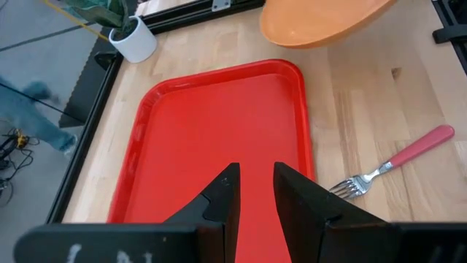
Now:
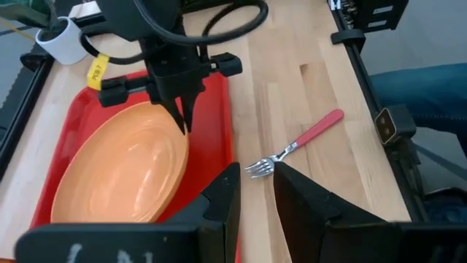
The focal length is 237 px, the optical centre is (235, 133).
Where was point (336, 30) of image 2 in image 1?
[441, 26]
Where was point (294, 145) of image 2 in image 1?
[388, 164]
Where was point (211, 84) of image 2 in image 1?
[284, 86]
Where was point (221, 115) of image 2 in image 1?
[297, 124]
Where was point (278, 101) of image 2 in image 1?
[365, 111]
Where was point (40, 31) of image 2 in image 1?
[113, 30]
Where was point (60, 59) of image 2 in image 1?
[129, 57]
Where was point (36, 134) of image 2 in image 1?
[107, 130]
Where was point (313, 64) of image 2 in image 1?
[407, 67]
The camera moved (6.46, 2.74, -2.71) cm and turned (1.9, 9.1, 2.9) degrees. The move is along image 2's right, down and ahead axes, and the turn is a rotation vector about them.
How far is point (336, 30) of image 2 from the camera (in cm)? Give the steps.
In image 1: (441, 26)
Lens distortion: small
With the camera's turn undone = (441, 26) rotated by (-1.9, -9.1, -2.9) degrees = (376, 38)
Disparity in x = 376 - 336 = 40 px
Pixels from centre = 376 - 235 = 141 px
Depth = (focal length * move right - pixels from centre * move ahead) / disparity = (237 * 6.46 - 141 * (-2.71)) / 40 = (1531.02 - (-382.11)) / 40 = 1913.13 / 40 = 47.8 cm
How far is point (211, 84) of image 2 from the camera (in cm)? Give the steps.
In image 1: (284, 86)
Lens distortion: small
With the camera's turn undone = (284, 86) rotated by (-1.9, -9.1, -2.9) degrees = (243, 94)
Disparity in x = 243 - 211 = 32 px
Pixels from centre = 243 - 235 = 8 px
Depth = (focal length * move right - pixels from centre * move ahead) / disparity = (237 * 6.46 - 8 * (-2.71)) / 32 = (1531.02 - (-21.68)) / 32 = 1552.7 / 32 = 48.5 cm
